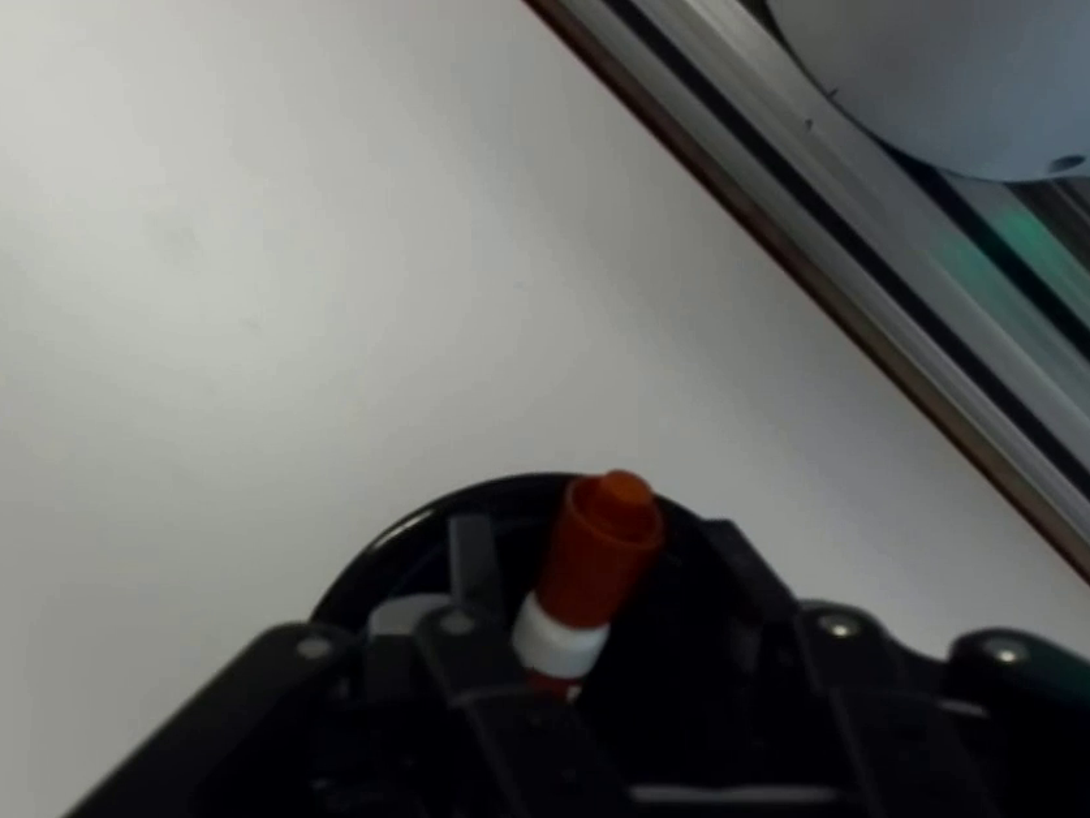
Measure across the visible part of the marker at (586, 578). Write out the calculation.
Real size ≈ 1.6 cm
Opposite edges: (543, 562), (631, 596)
Apparent size = √((631 − 543)² + (596 − 562)²) = 94 px
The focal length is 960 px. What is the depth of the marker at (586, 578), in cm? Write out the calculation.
Distance = focal length × real size / apparent size = 960 × 1.6 / 94 = 16.3 cm
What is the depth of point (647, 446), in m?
0.28
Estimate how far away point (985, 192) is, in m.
0.28
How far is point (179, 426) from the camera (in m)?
0.26
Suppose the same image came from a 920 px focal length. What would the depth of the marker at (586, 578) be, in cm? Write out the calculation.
Distance = focal length × real size / apparent size = 920 × 1.6 / 94 = 15.7 cm
